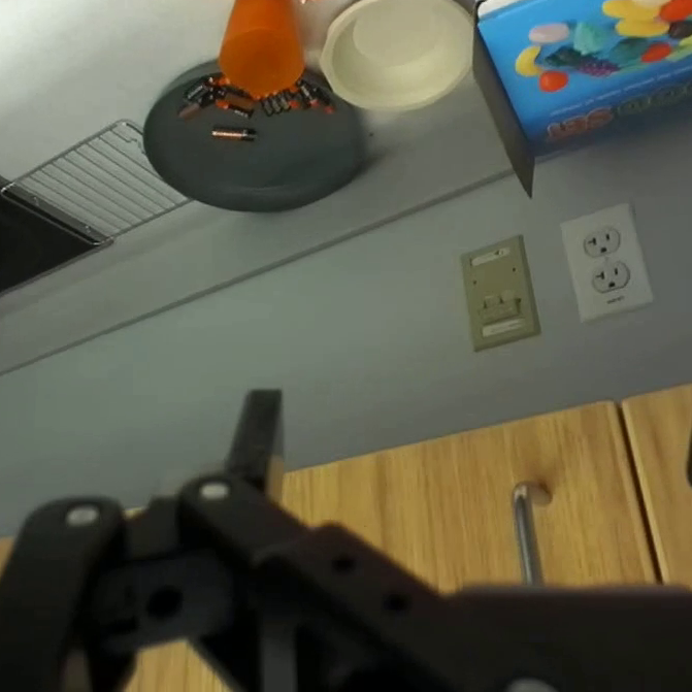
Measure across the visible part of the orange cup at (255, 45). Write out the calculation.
Real size ≈ 7.3 cm
Edges: (222, 41), (302, 51)
Size in pixels = √((302 − 222)² + (51 − 41)²) = 81 px
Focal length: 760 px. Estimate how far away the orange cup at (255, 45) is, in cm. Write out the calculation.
Distance from the camera = focal length × real size / size in pixels = 760 × 7.3 / 81 = 68.5 cm
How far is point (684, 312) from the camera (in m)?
0.679
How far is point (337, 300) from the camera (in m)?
0.910
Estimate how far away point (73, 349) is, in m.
1.160
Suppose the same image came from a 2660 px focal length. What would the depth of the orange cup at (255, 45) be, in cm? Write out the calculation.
Distance from the camera = focal length × real size / size in pixels = 2660 × 7.3 / 81 = 239.7 cm
